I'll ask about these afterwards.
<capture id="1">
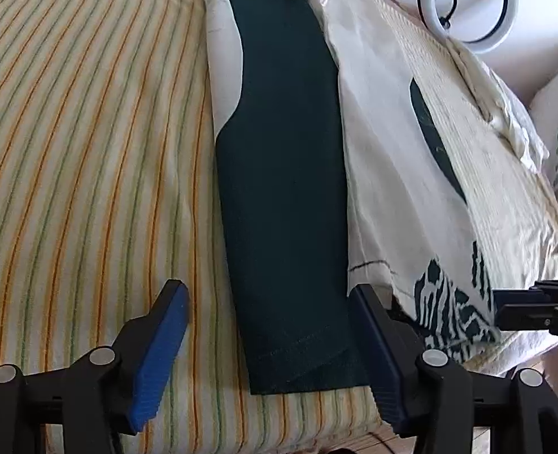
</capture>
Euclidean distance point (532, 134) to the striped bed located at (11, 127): 71.6 cm
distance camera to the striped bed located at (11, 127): 11.4 cm
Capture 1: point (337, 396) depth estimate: 14.5 cm
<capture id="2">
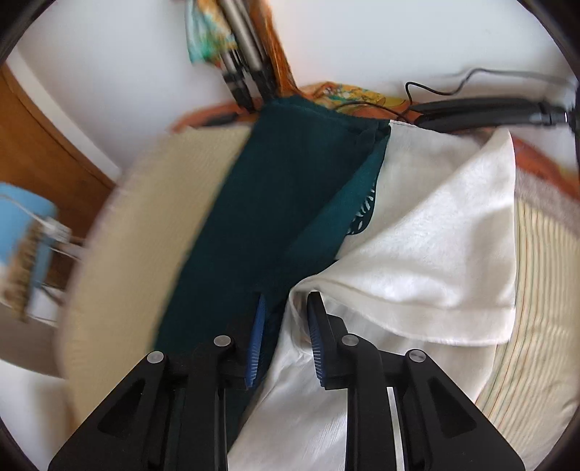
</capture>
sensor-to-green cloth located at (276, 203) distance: 19.0 cm
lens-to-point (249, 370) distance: 6.7 cm
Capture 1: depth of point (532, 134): 50.1 cm
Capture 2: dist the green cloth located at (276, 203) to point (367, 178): 8.0 cm
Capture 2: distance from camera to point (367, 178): 16.8 cm
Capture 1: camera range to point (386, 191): 20.4 cm
